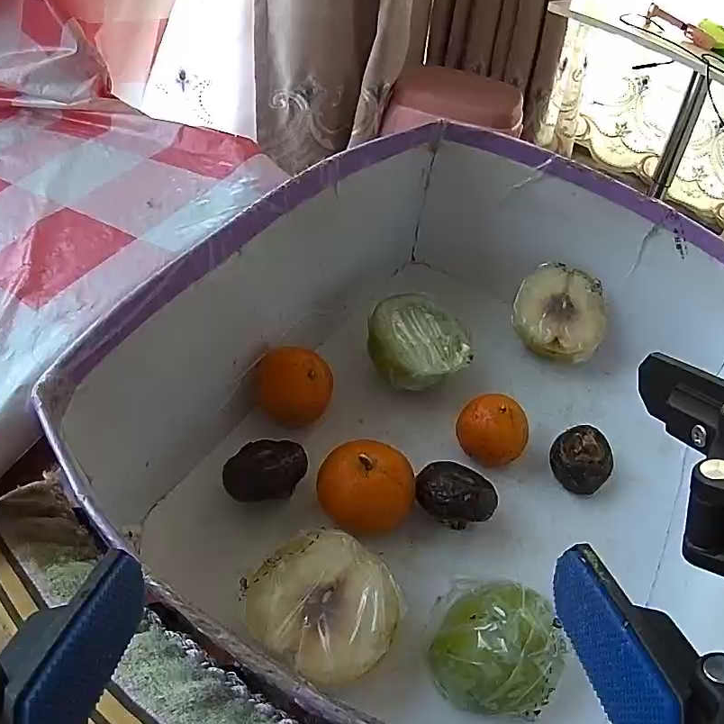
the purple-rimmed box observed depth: 14 inches
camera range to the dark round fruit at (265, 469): 10 inches
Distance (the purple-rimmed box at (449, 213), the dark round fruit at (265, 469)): 9 inches
